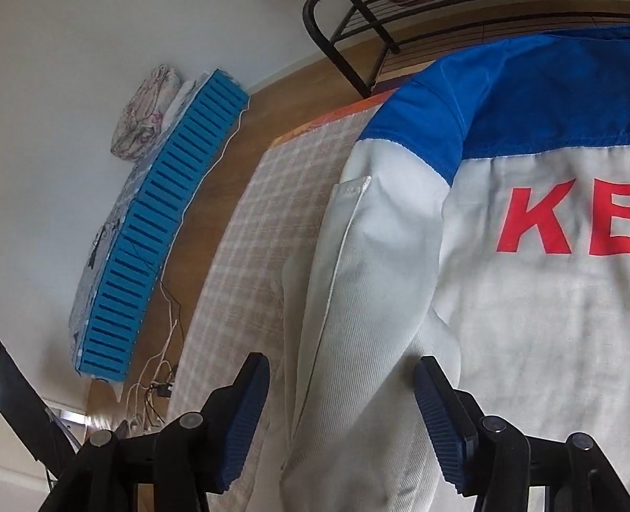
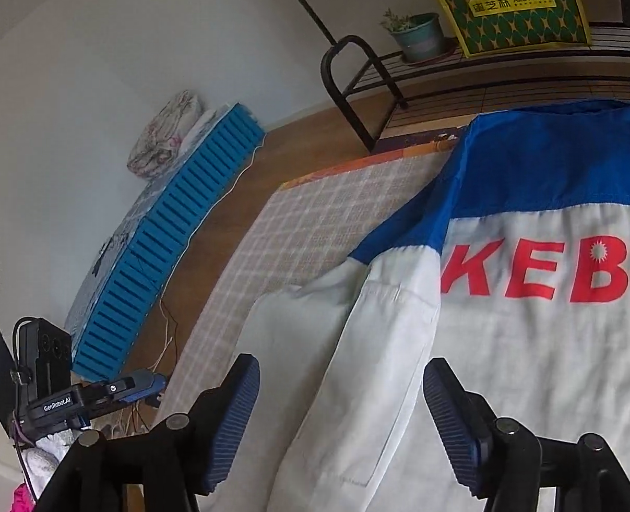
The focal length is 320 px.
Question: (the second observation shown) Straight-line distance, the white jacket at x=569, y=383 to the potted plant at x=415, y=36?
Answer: 0.847 m

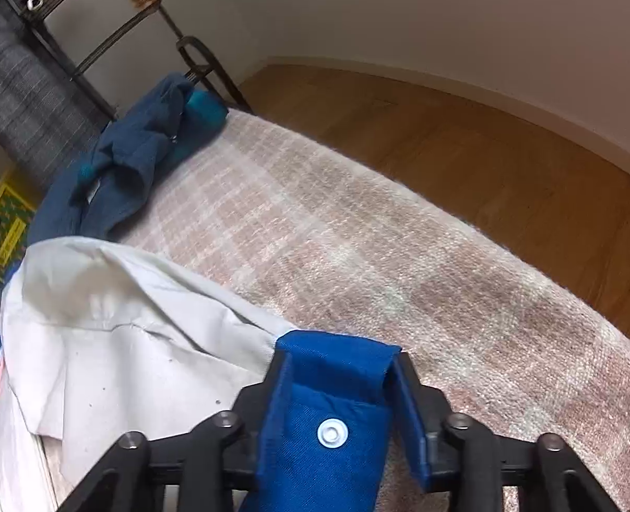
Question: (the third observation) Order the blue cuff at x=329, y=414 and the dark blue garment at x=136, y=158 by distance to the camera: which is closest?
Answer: The blue cuff

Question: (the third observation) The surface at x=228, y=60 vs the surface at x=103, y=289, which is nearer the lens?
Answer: The surface at x=103, y=289

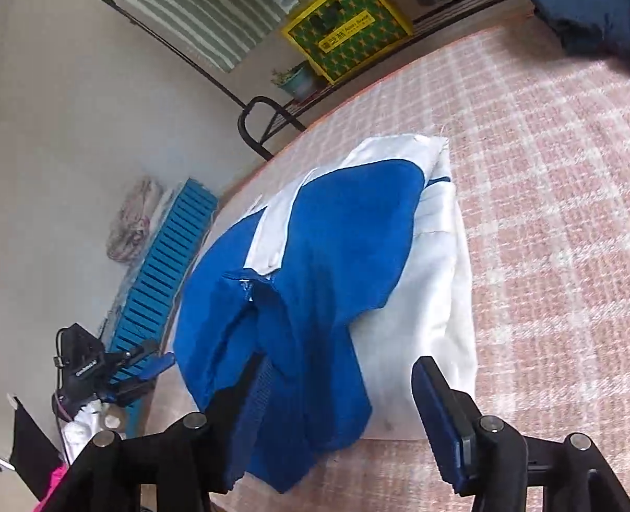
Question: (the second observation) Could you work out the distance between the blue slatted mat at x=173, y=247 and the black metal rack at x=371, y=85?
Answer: 1.305 m

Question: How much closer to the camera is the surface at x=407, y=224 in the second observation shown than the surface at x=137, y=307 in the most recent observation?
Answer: 1.413 m

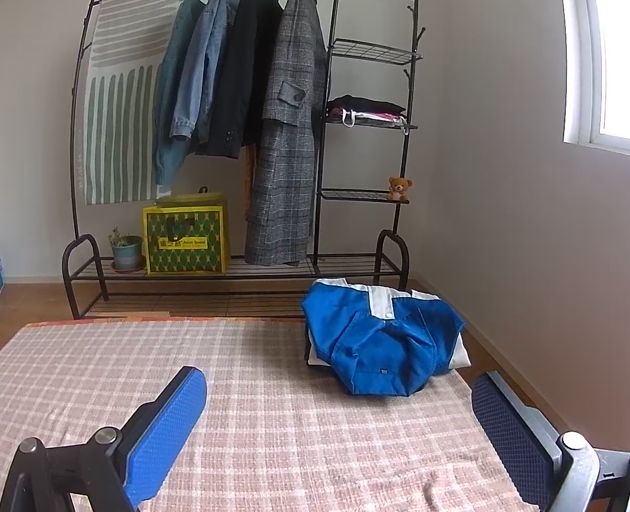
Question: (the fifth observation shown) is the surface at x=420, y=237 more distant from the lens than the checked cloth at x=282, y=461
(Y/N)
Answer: Y

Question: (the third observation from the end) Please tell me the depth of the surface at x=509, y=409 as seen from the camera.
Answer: 0.092 m

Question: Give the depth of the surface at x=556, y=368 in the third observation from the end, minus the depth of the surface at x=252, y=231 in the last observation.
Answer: -0.991 m

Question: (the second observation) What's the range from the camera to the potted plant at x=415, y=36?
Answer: 0.665 m

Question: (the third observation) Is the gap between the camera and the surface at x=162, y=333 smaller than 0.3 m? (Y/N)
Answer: Y

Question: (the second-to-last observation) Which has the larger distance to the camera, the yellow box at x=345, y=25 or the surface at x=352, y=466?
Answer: The yellow box at x=345, y=25

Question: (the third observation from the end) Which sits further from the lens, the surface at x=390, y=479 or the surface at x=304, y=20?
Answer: The surface at x=304, y=20

